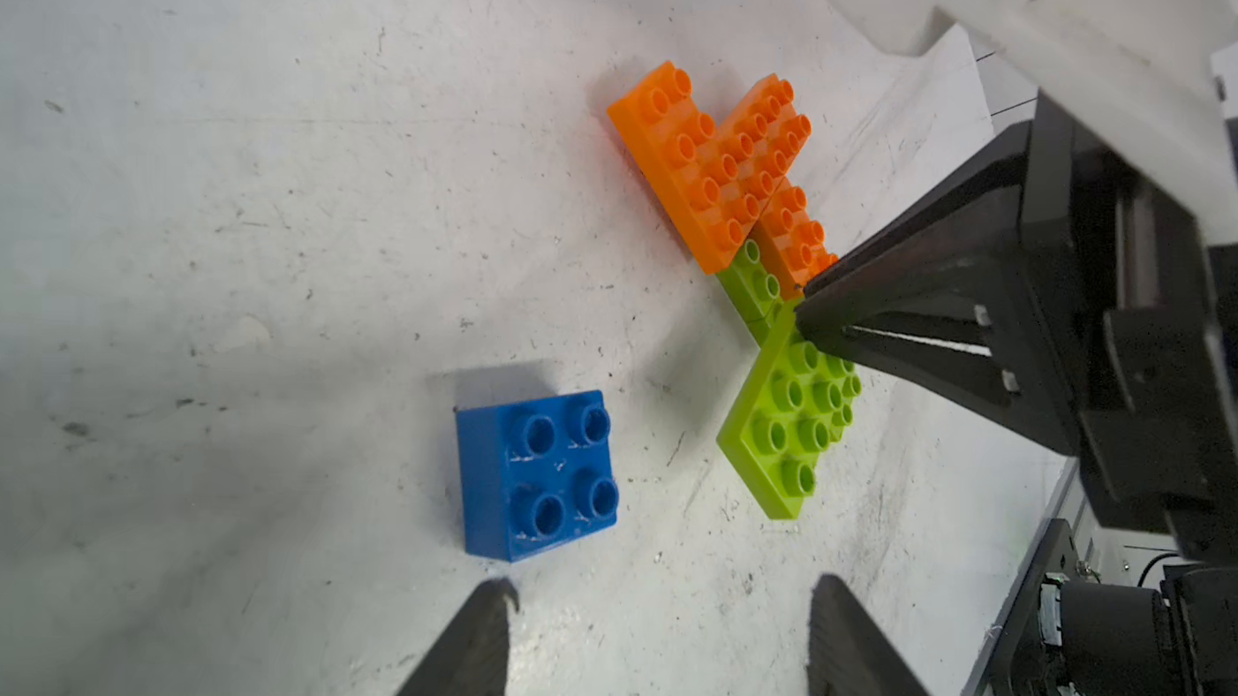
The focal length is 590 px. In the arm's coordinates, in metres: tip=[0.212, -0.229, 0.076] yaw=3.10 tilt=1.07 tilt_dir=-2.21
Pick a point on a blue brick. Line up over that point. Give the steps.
Blue brick: at (537, 475)
Spot straight below the gripper: (441, 567)
Gap right in the image ~ 0.010 m
Gap up in the image ~ 0.017 m
Image right, in the arm's axes = (cos(yaw), sin(yaw)) = (cos(3.10), sin(3.10)) = (-0.999, 0.042)
Image up, in the arm's axes = (-sin(yaw), cos(yaw)) = (-0.042, -0.999)
Move = gap right * image right + gap up * image up = 0.010 * (-0.999, 0.042) + 0.017 * (-0.042, -0.999) = (-0.011, -0.017) m
Goal = tip + move = (0.212, -0.229) + (-0.011, -0.017) = (0.201, -0.246) m
Length of the move = sqrt((-0.011)**2 + (-0.017)**2) = 0.02025 m
Lined up before the move (within 0.02 m)? 0.02025 >= 0.02, so no
